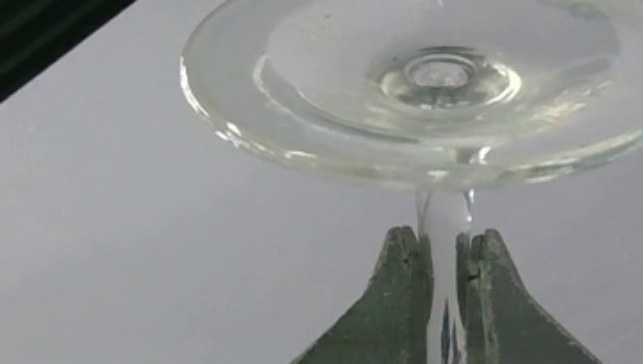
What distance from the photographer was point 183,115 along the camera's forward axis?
34.43 inches

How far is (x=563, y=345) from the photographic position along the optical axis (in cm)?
8.7

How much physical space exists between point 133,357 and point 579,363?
30.38 inches

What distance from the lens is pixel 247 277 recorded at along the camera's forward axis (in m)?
0.82

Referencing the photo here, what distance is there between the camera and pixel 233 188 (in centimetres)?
84.7

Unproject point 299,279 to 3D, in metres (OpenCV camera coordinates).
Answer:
(-0.019, 0.100, 0.815)

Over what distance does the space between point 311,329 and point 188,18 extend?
1.240 feet

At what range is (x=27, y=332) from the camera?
824 mm

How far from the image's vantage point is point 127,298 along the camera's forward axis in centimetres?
82.5

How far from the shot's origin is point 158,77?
0.89 metres

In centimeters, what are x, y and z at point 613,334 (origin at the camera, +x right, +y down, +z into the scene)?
(30.5, 16.1, 77.4)

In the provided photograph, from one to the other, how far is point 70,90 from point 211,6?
0.580 feet

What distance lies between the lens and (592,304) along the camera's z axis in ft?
2.57

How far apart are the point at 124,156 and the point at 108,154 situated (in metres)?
0.02

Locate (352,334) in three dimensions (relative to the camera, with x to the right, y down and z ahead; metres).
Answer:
(0.004, 0.018, 0.095)

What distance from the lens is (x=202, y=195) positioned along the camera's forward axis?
33.39 inches

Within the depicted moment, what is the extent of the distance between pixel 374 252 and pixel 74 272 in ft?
0.99
